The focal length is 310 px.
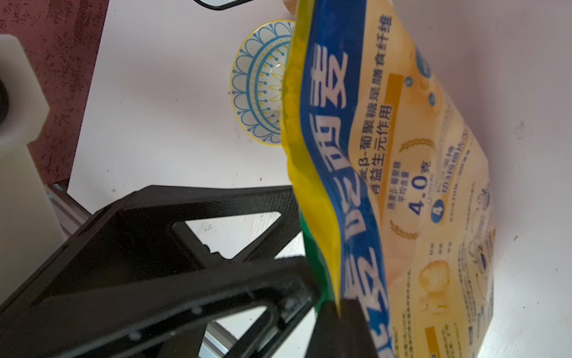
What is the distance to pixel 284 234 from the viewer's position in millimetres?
146

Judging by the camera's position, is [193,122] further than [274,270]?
Yes

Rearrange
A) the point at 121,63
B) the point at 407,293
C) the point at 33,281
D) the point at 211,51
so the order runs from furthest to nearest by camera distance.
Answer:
the point at 121,63 → the point at 211,51 → the point at 407,293 → the point at 33,281

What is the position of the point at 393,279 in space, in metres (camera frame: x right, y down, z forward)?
(0.048, 0.040, 0.137)

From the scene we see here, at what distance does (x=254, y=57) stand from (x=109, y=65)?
0.334 m

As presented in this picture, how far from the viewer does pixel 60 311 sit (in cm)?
9.7

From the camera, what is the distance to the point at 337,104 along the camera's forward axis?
99 mm

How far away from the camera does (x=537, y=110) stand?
240 millimetres

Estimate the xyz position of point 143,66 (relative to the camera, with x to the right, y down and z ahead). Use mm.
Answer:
(-217, -165, 514)

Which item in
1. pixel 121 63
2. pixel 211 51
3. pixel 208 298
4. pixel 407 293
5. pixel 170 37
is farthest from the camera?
pixel 121 63

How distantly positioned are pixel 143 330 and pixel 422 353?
125 millimetres

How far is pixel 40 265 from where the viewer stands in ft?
0.434

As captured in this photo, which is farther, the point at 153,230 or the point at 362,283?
the point at 153,230

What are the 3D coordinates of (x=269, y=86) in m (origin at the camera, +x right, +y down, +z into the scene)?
(-0.018, -0.103, 0.370)

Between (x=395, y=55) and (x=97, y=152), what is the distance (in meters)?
0.598

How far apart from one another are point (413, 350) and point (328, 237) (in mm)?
97

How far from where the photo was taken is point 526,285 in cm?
26.2

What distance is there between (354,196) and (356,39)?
49 mm

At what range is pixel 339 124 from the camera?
0.100 metres

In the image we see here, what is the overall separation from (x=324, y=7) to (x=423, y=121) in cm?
7.4

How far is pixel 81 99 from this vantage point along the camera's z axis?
0.654 metres

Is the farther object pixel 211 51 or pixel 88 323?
pixel 211 51

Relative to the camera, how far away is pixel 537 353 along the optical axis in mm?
263
